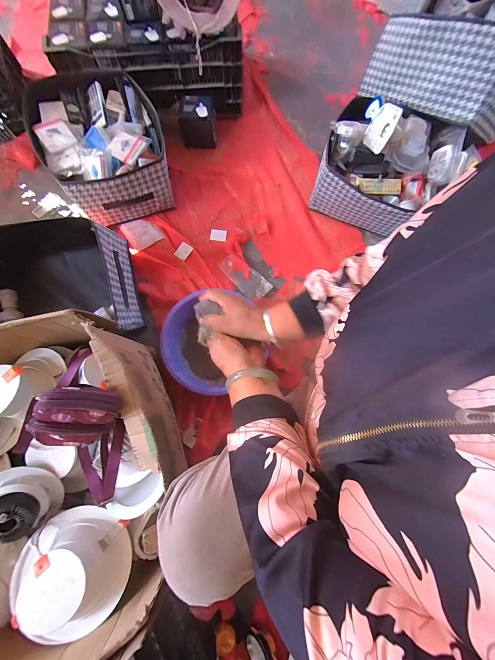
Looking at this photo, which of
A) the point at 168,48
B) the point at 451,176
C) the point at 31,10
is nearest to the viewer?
the point at 451,176

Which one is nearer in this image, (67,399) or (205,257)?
(67,399)

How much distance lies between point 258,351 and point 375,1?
1.913 meters

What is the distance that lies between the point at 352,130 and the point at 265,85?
62.3cm

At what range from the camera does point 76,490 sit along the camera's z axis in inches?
22.14

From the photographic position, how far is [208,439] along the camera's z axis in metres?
0.700

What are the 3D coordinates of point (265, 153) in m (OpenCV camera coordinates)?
(0.069, -0.694, 1.001)

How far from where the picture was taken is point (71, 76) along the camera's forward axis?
0.844m

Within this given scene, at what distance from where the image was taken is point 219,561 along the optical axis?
0.268 m

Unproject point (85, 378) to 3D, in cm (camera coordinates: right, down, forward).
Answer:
(-32.0, 9.7, 50.5)

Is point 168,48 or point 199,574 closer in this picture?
point 199,574

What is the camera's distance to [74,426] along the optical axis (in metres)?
0.404

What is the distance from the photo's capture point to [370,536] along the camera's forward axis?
0.167 metres

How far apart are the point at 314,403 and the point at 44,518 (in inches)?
22.37

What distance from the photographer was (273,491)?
22.8cm

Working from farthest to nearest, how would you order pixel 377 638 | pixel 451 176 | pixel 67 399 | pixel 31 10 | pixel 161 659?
pixel 31 10 > pixel 451 176 > pixel 161 659 > pixel 67 399 > pixel 377 638

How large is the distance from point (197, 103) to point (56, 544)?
1.274 meters

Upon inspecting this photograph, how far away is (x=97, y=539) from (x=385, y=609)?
0.508 meters

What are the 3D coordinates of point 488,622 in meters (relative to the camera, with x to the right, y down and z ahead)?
(0.095, 0.116, 0.101)

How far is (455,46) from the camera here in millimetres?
685

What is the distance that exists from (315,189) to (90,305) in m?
0.821

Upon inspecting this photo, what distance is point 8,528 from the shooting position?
1.452 feet

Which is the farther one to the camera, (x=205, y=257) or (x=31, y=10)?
(x=31, y=10)
